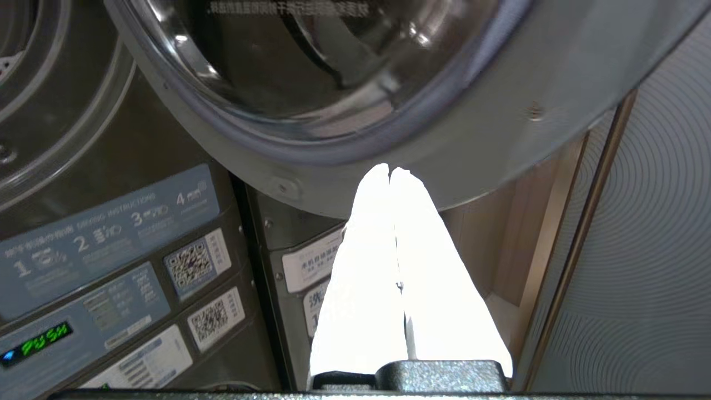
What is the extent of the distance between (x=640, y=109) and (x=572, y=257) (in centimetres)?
34.6

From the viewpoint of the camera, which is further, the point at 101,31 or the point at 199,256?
the point at 199,256

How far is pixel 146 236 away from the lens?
0.52 metres

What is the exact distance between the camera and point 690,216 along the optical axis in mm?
752

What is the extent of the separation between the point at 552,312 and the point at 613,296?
0.518 feet

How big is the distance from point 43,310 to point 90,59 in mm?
312

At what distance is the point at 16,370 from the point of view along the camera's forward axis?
0.44 meters

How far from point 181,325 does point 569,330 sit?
103.9 centimetres

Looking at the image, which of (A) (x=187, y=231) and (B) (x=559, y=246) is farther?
(B) (x=559, y=246)

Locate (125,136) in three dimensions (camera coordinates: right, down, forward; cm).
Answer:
(-29.6, -8.7, 46.6)

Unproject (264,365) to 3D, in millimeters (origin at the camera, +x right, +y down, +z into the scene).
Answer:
(-211, 369, 838)

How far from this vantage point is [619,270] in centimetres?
89.8

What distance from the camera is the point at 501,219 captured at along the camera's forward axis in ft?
5.60

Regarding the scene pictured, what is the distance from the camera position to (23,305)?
428 millimetres

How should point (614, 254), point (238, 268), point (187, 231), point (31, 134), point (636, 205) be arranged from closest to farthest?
1. point (31, 134)
2. point (187, 231)
3. point (238, 268)
4. point (636, 205)
5. point (614, 254)

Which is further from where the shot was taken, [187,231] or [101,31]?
[187,231]

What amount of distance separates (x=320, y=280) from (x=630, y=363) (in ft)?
2.88

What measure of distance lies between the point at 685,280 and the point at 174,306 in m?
1.05

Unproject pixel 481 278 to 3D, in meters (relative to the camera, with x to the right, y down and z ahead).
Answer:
(0.586, 0.345, 1.721)

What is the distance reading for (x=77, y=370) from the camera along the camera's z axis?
19.66 inches

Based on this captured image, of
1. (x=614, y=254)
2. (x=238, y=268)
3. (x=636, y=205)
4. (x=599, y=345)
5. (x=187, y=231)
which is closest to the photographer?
(x=187, y=231)

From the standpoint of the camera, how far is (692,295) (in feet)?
2.67

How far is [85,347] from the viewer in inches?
19.61
